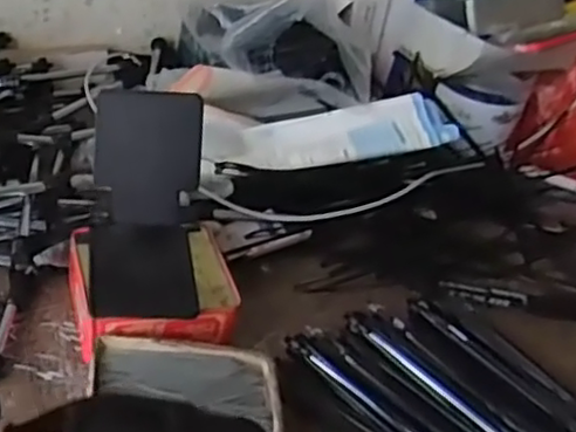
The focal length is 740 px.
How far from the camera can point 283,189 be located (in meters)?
0.732

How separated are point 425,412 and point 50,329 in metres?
0.280

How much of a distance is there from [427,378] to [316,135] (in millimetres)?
255

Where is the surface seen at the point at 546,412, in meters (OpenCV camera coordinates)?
(0.173, 0.136, 0.596)

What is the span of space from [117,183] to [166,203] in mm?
39

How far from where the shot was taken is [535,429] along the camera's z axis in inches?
22.89

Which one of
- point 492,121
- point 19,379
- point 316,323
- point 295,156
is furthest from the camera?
point 492,121

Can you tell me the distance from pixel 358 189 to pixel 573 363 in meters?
0.222

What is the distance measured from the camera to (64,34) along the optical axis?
81.6 centimetres

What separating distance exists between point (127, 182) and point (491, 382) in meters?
0.307

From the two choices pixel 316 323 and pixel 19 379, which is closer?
pixel 19 379

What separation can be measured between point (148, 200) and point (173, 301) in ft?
0.246

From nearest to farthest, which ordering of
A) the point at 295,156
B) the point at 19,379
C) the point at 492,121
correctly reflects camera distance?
the point at 19,379 → the point at 295,156 → the point at 492,121

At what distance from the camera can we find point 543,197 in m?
0.851

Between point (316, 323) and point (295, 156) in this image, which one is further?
point (295, 156)

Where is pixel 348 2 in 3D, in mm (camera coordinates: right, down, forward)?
(65, -249, 872)

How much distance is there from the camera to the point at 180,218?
21.82 inches

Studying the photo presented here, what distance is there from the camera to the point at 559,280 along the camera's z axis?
0.741 metres

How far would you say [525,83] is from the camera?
88.8cm

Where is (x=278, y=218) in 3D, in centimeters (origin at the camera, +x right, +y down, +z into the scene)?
(-1.4, 0.1, 71.6)

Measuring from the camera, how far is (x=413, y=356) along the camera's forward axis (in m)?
0.604

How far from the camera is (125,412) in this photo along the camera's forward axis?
0.212m
